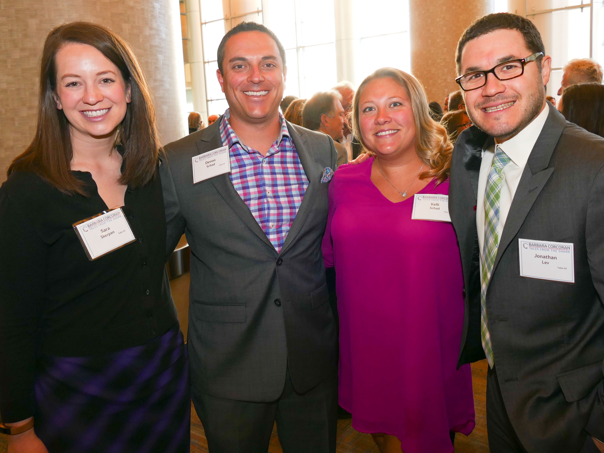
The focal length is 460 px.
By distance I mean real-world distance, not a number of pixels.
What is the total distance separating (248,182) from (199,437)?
179 centimetres

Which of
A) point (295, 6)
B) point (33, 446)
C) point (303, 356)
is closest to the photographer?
point (33, 446)

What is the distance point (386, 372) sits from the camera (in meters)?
1.83

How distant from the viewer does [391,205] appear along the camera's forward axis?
6.02 feet

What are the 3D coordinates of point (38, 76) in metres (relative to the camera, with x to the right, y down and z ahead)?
(-1.16, -0.67, 2.10)

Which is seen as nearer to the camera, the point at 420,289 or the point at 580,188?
the point at 580,188

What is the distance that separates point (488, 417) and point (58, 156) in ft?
5.40

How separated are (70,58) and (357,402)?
5.29 feet

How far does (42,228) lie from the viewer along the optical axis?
52.9 inches

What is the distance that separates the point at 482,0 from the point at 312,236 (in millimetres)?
6719

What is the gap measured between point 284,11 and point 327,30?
5.44 ft

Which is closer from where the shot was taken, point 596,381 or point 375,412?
point 596,381

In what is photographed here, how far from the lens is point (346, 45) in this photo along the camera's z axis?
1228 centimetres

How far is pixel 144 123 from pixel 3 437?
7.55ft

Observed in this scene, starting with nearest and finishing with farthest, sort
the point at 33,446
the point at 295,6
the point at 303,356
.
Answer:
the point at 33,446 < the point at 303,356 < the point at 295,6

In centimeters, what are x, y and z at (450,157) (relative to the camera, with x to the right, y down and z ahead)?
(63, -29, 191)

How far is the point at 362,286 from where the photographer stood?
1.85 m

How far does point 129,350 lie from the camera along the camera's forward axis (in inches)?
58.2

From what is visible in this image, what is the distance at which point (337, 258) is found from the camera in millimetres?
1935

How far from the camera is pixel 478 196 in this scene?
156 centimetres

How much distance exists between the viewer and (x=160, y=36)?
102 inches

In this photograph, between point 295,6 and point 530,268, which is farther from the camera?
point 295,6

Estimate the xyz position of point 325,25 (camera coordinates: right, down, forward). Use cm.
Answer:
(69, -570, 1309)
